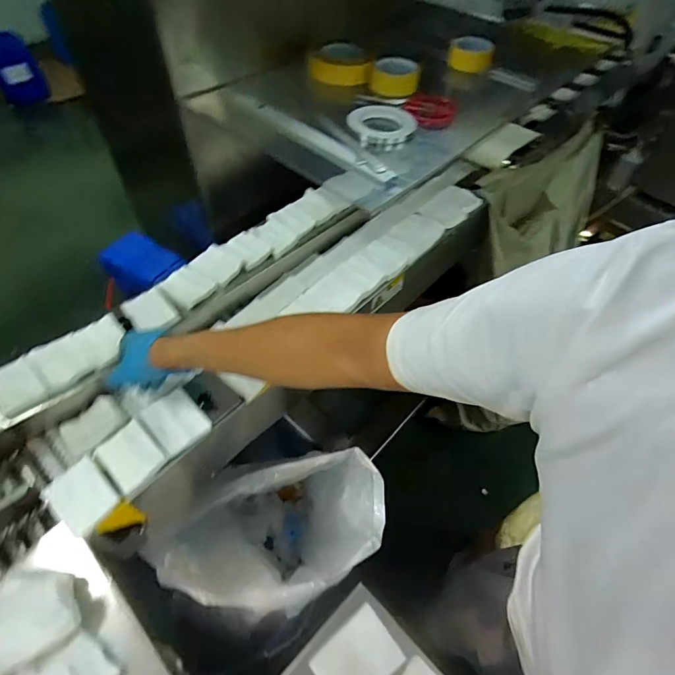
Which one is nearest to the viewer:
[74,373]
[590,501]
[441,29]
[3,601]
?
[590,501]

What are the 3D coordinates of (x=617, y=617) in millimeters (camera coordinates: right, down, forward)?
(172, 172, 252)

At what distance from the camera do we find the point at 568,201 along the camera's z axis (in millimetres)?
1336

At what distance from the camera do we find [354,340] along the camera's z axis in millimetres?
436

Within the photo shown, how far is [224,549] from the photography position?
84.6 cm

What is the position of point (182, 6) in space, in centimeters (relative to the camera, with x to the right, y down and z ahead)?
(-28.5, -61.1, 75.8)

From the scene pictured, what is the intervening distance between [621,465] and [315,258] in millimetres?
742

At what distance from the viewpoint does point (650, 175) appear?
1608 mm

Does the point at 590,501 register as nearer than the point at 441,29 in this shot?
Yes

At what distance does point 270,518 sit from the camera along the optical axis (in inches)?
45.61

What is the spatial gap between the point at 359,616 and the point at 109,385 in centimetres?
52.4

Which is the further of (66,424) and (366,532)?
(366,532)

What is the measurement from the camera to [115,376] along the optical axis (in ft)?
2.281

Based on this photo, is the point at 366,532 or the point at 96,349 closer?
the point at 96,349

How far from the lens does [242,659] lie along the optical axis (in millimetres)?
916

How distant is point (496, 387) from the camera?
1.005 ft

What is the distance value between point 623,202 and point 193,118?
5.732ft

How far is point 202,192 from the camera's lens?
92.4cm

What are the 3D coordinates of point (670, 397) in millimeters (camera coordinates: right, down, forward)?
(167, 30, 206)

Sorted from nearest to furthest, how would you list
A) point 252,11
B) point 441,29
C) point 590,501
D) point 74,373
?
point 590,501, point 74,373, point 252,11, point 441,29

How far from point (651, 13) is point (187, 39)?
726 mm

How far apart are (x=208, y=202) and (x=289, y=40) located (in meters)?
0.371

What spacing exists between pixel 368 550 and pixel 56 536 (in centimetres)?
47.2
